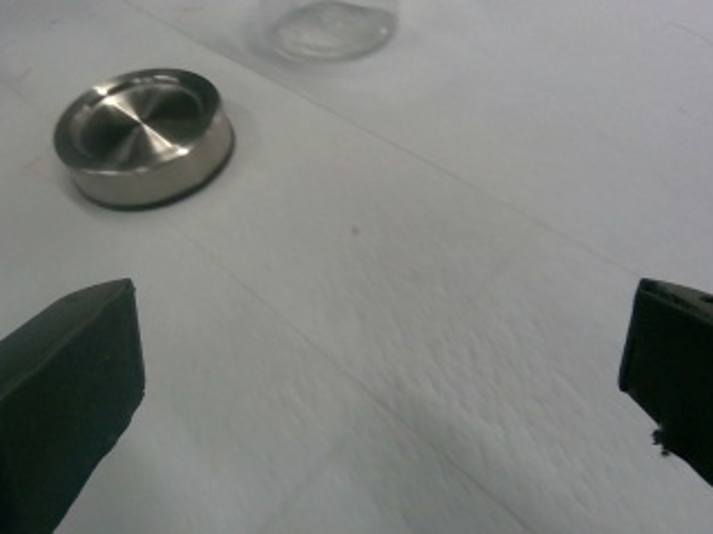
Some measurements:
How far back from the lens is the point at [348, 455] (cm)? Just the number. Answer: 14
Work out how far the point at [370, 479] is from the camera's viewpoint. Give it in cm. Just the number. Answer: 14
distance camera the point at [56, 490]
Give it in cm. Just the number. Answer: 6
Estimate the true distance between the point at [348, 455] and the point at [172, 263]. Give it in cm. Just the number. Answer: 10
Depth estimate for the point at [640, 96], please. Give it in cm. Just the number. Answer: 23
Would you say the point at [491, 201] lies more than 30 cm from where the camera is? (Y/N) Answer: N
